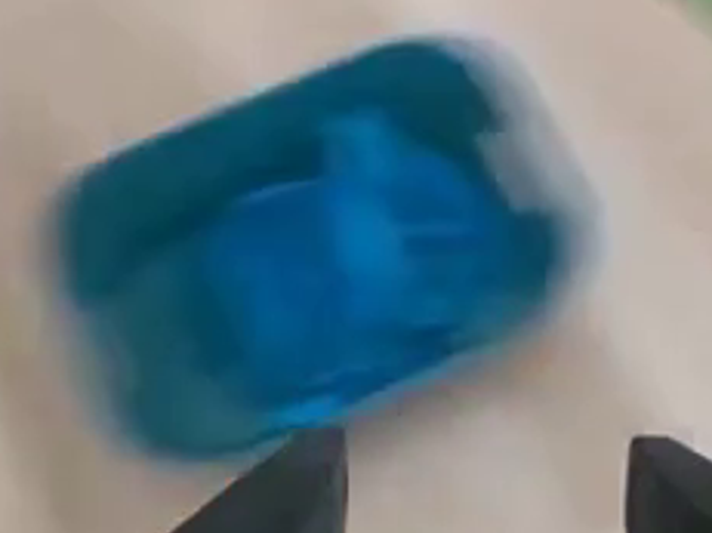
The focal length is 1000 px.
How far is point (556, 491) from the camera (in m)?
0.336
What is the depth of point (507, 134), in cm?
33.2
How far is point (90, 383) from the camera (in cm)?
35.2
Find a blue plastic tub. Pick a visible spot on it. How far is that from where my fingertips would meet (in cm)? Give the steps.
Where the fingertips would meet: pixel (495, 467), depth ≈ 10.9 cm
Blue plastic tub: pixel (146, 211), depth ≈ 33.7 cm
Ahead = object depth - fingertip depth = 33.7 - 10.9 = 22.8 cm
Right of the fingertips ≈ -9.5 cm
Down from the fingertips ≈ -4.8 cm
Total distance = √(ahead² + right² + down²) = √(22.8² + (-9.5)² + (-4.8)²) = 25.2 cm
